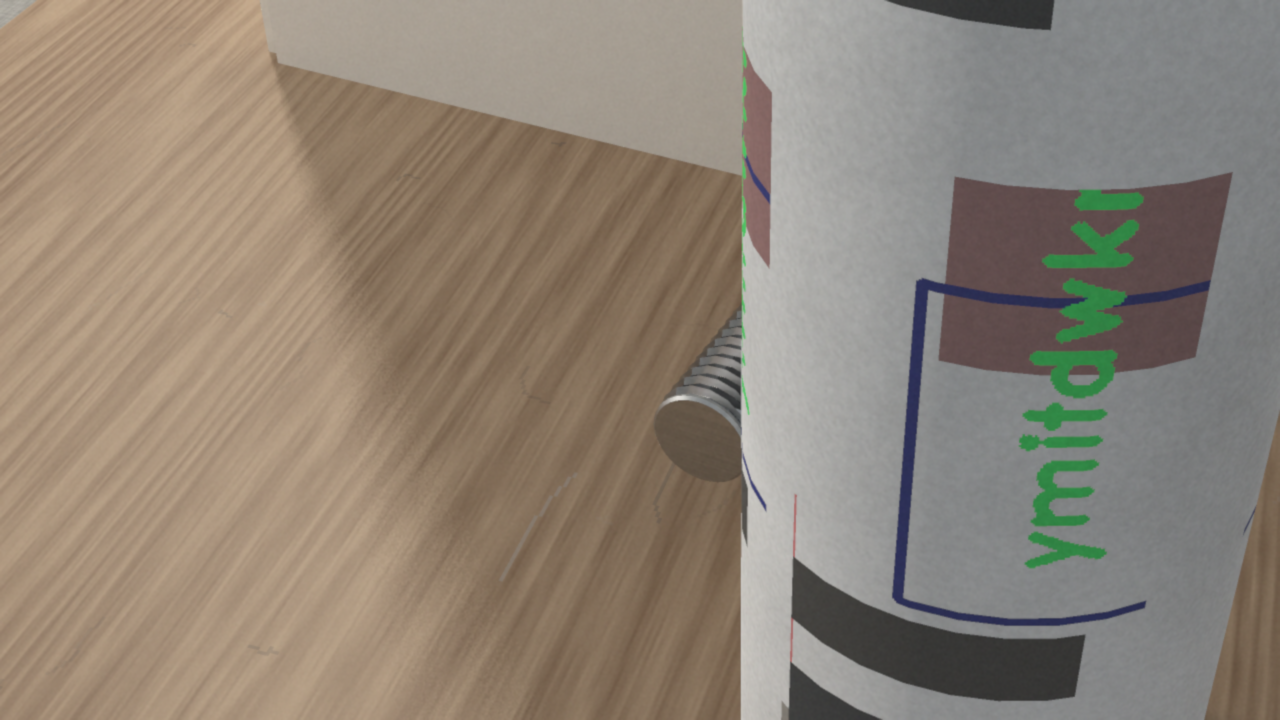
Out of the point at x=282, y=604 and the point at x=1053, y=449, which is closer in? point at x=1053, y=449
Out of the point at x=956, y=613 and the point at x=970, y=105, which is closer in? point at x=970, y=105
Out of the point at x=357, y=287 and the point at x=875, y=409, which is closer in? point at x=875, y=409
